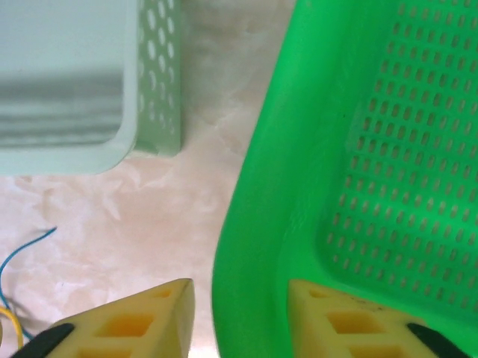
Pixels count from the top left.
From the camera's view, relative to the green basket seen at (x=354, y=201), the white basket seen at (x=70, y=92) is on the left.
Looking at the image, the green basket seen at (x=354, y=201) is positioned relative to the white basket seen at (x=70, y=92) in this vertical direction: down.
